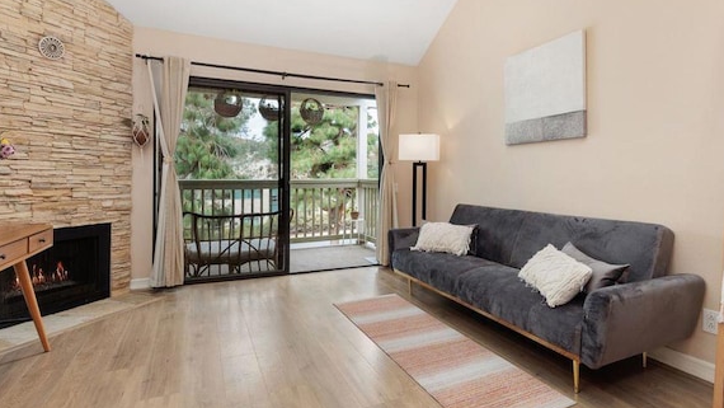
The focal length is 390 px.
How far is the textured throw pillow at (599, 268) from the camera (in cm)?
211.7
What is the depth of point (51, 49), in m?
2.962
